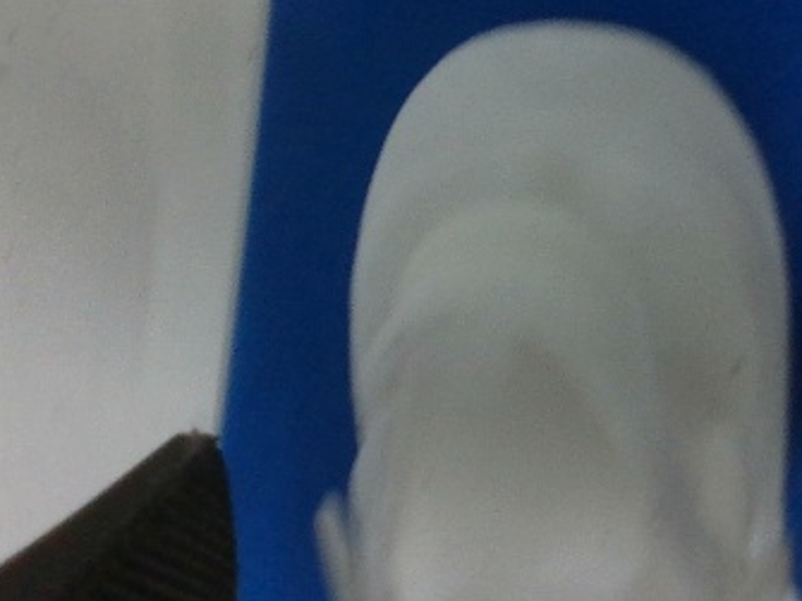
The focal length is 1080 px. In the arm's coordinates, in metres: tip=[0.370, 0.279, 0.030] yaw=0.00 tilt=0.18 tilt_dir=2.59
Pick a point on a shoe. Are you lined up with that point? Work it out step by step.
Shoe: at (563, 298)
Where the gripper would land: (544, 546)
Error right in the picture ~ 0.001 m
Error up in the picture ~ 0.027 m
Picture right, in the arm's axes = (cos(yaw), sin(yaw)) = (cos(0.00), sin(0.00)) = (1.000, 0.000)
Picture up, in the arm's axes = (-sin(yaw), cos(yaw)) = (0.000, 1.000)
Move = error right * picture right + error up * picture up = 0.001 * (1.000, 0.000) + 0.027 * (0.000, 1.000) = (0.001, 0.027) m
Target = tip + move = (0.370, 0.279) + (0.001, 0.027) = (0.371, 0.306) m
Distance to move = sqrt(0.001**2 + 0.027**2) = 0.027 m
Lined up (within 0.02 m)? 0.027 >= 0.02, so no
